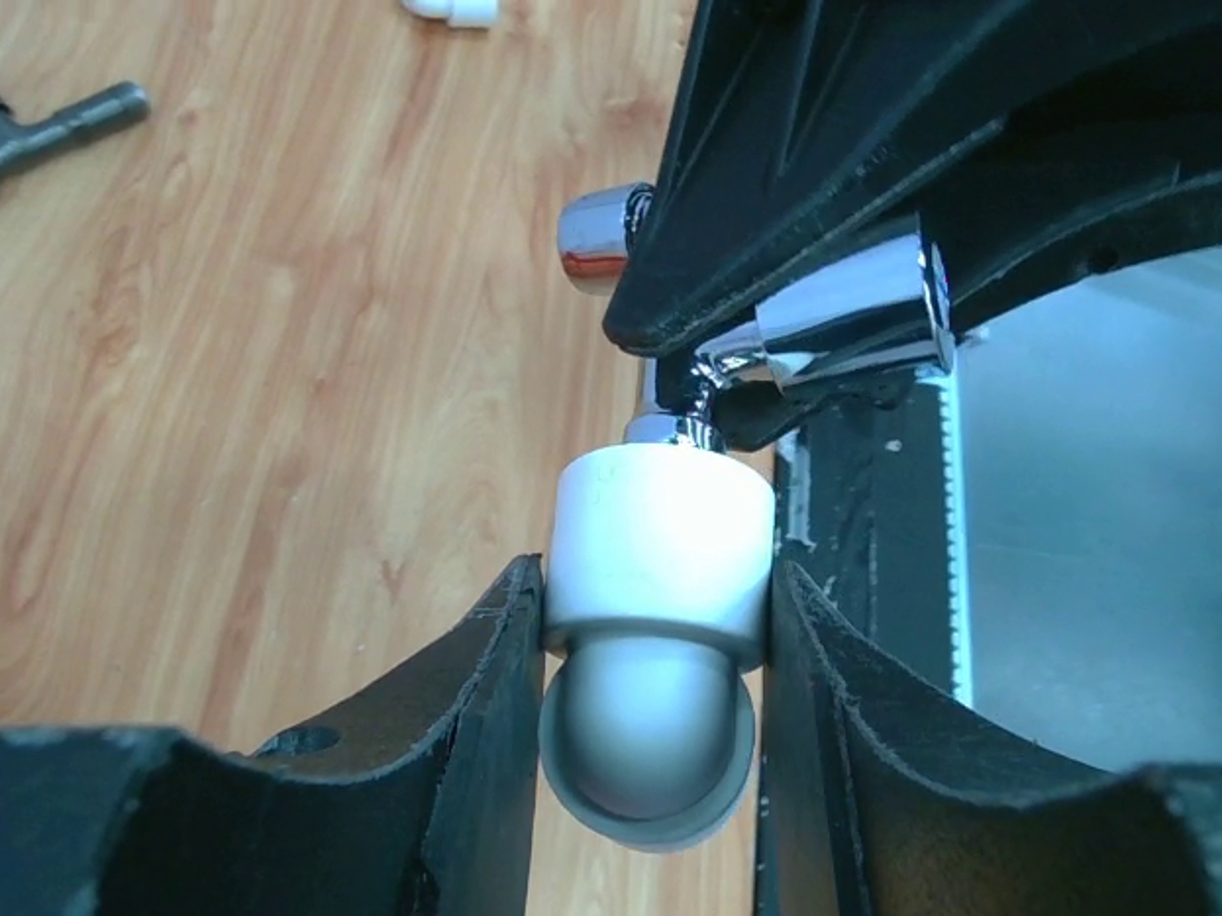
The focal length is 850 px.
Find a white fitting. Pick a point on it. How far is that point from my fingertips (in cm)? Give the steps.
Where the fingertips would meet: at (658, 578), depth ≈ 14.9 cm
White fitting: at (660, 554), depth ≈ 12.5 cm
Forward = object depth − fingertip depth = 12.5 − 14.9 = -2.4 cm
Right of the fingertips ≈ 0.0 cm
Down from the fingertips ≈ -0.6 cm
Straight-line distance = √(forward² + right² + down²) = √((-2.4)² + 0.0² + (-0.6)²) = 2.5 cm
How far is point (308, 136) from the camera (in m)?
0.498
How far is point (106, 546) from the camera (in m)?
0.391
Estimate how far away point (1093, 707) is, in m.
0.522
